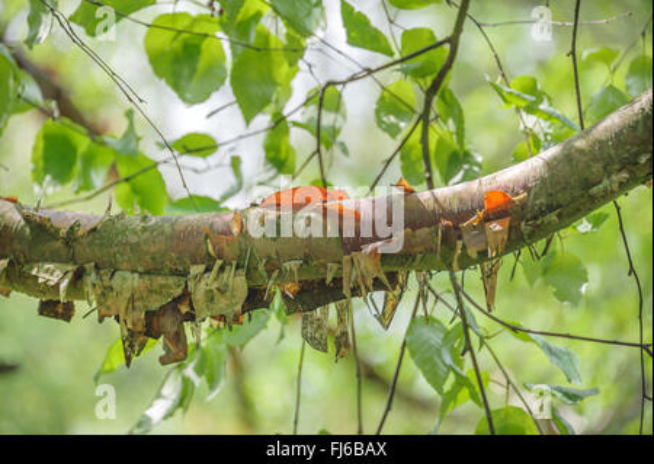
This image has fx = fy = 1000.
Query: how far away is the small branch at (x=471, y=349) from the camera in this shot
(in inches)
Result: 23.5
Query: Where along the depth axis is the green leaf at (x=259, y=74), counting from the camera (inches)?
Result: 24.3
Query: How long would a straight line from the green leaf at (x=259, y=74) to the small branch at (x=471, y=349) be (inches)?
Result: 8.3
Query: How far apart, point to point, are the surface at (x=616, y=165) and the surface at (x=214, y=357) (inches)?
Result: 13.3
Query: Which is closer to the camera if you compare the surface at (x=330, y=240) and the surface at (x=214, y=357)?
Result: surface at (x=330, y=240)
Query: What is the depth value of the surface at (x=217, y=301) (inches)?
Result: 18.3
